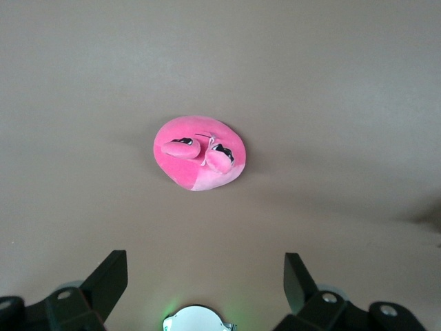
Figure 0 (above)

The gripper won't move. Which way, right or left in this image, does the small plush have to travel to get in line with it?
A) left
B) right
B)
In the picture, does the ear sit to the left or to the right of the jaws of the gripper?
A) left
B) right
A)
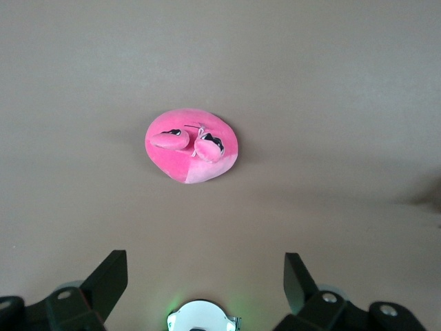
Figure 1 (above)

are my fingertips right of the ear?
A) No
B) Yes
B)
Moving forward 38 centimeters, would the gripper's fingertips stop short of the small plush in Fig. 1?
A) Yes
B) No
B)
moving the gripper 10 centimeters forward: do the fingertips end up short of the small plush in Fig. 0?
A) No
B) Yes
B)
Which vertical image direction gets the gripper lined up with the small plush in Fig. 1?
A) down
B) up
B)
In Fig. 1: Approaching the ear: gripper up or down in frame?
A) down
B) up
B)
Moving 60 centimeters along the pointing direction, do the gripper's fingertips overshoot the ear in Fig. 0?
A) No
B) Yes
B)
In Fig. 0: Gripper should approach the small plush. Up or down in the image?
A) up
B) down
A)
